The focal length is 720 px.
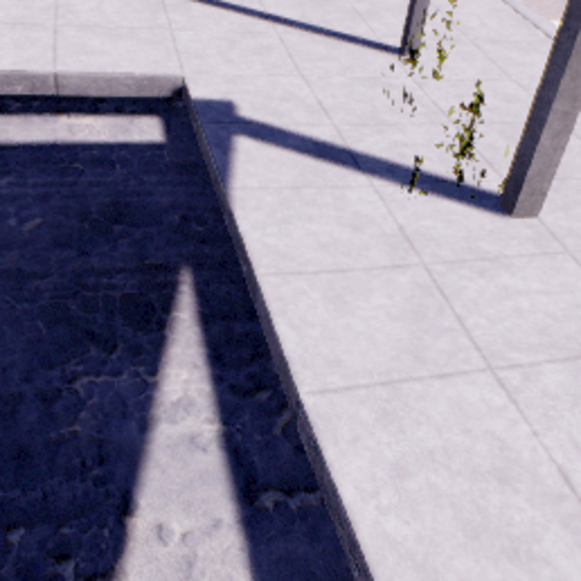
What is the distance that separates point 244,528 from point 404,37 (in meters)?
6.28

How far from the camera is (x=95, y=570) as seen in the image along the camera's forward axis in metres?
4.03

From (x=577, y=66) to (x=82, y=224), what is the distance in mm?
4124

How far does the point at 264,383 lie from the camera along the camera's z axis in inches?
205

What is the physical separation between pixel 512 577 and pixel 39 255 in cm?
437

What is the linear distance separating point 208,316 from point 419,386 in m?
2.01

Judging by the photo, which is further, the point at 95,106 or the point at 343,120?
the point at 95,106

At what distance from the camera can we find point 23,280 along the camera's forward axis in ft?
18.7

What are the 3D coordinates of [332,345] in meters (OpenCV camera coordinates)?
(0.26, 0.35, 4.48)

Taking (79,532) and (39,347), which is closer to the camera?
(79,532)

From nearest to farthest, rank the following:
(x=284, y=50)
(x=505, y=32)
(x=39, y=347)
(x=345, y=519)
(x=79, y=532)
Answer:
(x=345, y=519), (x=79, y=532), (x=39, y=347), (x=284, y=50), (x=505, y=32)

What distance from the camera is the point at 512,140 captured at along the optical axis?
7.12 metres

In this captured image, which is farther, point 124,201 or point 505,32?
point 505,32

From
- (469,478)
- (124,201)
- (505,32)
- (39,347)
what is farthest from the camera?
(505,32)

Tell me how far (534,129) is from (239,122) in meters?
2.63

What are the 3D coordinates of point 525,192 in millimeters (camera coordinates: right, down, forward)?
(1884, -772, 5807)

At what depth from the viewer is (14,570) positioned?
3.97m

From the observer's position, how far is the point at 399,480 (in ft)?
12.2

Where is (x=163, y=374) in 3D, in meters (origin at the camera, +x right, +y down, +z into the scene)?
(-0.91, 0.62, 5.16)

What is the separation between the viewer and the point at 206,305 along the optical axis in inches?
226

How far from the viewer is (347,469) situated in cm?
374

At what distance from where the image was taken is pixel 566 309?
16.6ft

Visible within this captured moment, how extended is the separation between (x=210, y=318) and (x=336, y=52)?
4.22m
